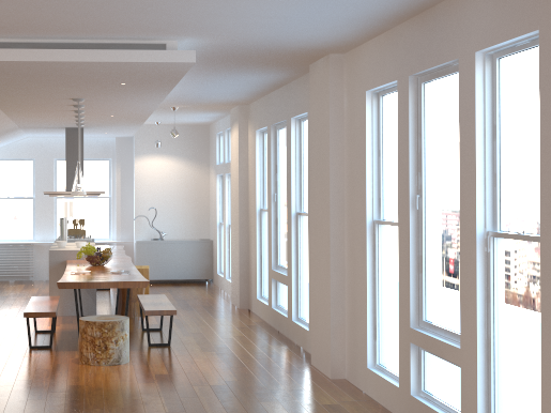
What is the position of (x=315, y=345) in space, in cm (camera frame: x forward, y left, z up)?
(855, -34, -123)

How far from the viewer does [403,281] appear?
659cm

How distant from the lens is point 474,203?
17.8ft

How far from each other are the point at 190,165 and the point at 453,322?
10847 mm

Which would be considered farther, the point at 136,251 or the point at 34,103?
the point at 136,251

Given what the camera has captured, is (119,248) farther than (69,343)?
Yes

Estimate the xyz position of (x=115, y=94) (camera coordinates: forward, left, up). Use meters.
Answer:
(9.24, 1.58, 1.10)

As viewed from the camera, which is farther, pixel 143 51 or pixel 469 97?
pixel 143 51

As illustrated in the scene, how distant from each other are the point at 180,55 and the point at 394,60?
155 cm

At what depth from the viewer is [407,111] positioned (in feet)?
21.3

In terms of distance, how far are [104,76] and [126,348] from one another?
2.52m

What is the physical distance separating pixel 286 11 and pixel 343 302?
2897 mm

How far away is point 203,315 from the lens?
12.0m

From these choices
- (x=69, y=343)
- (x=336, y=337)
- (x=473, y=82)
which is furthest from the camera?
(x=69, y=343)

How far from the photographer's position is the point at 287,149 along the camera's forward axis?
10.2 meters

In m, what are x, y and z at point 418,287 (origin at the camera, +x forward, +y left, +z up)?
(6.47, -0.94, -0.54)

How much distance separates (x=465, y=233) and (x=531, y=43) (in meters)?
1.16

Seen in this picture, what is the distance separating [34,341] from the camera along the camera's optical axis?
974 centimetres

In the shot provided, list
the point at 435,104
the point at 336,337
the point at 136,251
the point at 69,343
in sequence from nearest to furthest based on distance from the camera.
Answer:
the point at 435,104
the point at 336,337
the point at 69,343
the point at 136,251

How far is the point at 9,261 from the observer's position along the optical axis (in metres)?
16.2

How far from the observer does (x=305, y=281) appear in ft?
32.1

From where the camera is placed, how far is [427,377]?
6.39m

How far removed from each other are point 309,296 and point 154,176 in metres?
7.55
